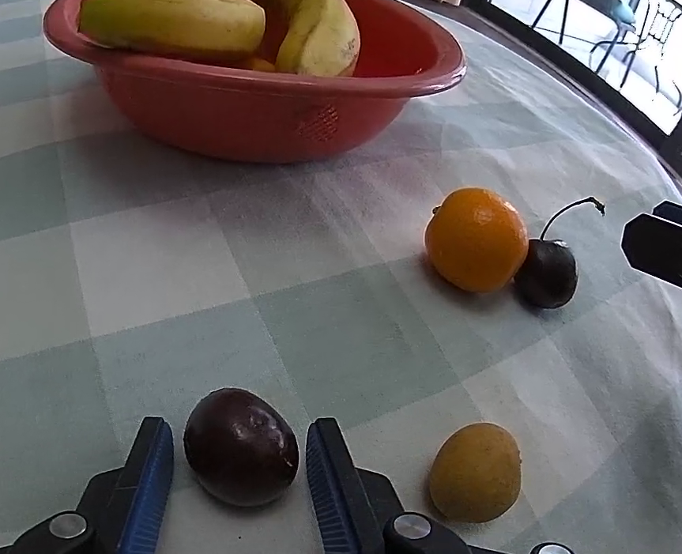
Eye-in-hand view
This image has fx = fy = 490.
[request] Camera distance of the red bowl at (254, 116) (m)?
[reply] 0.16 m.
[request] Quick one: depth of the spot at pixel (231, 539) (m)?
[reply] 0.11 m.
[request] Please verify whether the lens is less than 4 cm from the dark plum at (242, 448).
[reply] Nope.
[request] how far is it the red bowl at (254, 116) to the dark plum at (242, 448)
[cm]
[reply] 11 cm.
